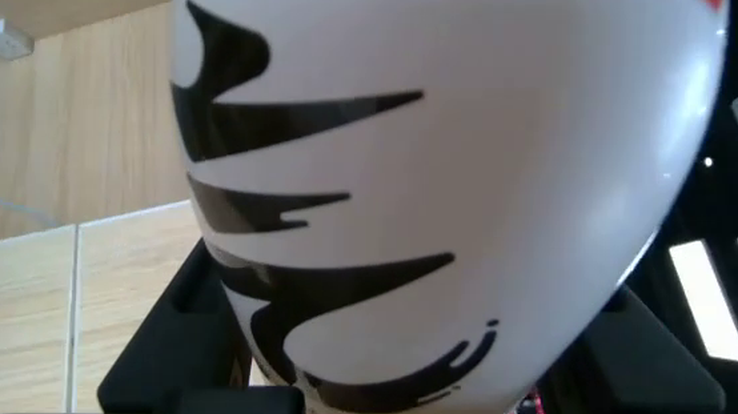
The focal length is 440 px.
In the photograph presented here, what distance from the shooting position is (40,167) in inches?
40.69

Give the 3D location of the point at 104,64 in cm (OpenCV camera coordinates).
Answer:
(-67.9, -36.7, 109.7)

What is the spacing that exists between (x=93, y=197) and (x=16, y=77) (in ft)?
1.508

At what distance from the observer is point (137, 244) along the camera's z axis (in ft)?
1.186

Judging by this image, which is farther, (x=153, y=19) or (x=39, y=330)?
(x=153, y=19)

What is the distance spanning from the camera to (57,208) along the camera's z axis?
39.09 inches

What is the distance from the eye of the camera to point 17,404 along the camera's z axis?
34.0cm

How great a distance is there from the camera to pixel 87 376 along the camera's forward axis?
337 millimetres

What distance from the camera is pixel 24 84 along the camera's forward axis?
1111 mm

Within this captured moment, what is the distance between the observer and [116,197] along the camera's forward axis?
978mm

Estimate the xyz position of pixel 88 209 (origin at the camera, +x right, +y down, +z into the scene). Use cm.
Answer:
(-63.8, 0.6, 97.6)

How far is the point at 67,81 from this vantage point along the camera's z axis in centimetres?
109.6

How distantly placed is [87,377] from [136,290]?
0.074 metres

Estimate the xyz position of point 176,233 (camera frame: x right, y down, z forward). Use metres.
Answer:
(-0.159, 0.022, 0.359)

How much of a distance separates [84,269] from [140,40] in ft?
3.122

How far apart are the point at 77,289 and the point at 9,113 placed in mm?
1046

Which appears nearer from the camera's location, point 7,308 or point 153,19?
point 7,308

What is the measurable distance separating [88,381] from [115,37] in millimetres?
1070

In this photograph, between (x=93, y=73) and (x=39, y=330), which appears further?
(x=93, y=73)

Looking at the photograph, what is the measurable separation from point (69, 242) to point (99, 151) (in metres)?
0.773

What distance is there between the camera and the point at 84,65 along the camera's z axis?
1.103 metres
